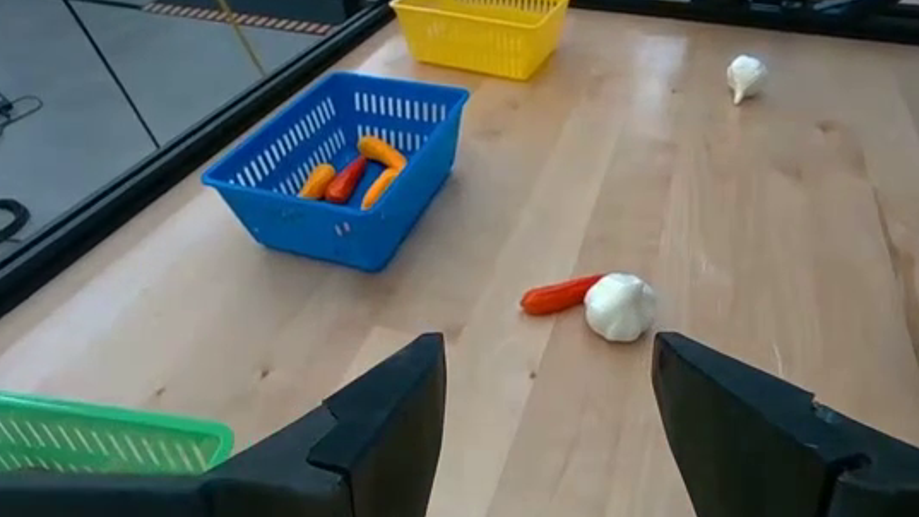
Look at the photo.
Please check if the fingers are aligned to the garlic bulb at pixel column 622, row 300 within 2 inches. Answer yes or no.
No
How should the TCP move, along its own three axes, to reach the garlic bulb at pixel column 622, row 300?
2.1 inches to the right, then 2.2 inches down, then 6.6 inches forward
